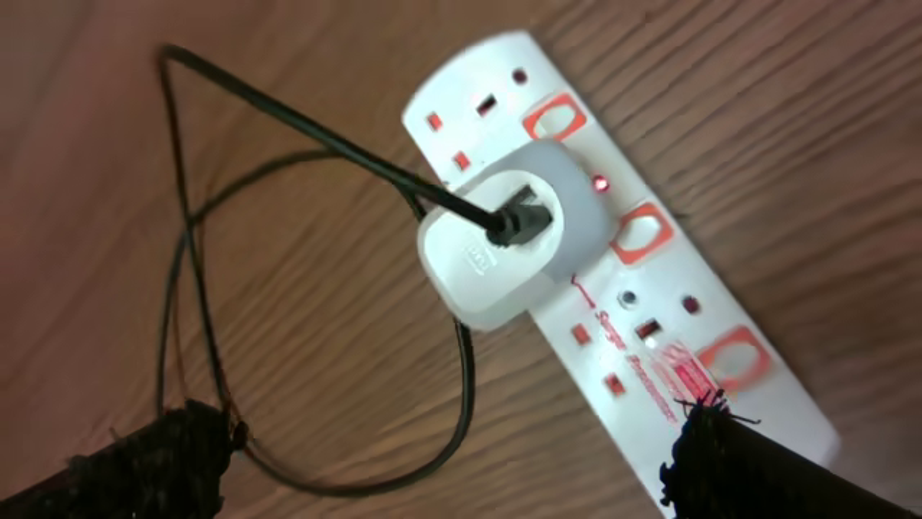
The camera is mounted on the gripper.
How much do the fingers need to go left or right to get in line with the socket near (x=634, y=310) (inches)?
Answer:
It's 2.6 in to the right.
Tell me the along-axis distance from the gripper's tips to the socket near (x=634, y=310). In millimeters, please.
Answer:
78 mm along the approach axis.
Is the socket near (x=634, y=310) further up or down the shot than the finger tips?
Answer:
In the shot, the socket near (x=634, y=310) appears further up.
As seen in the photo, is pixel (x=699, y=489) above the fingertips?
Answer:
No.
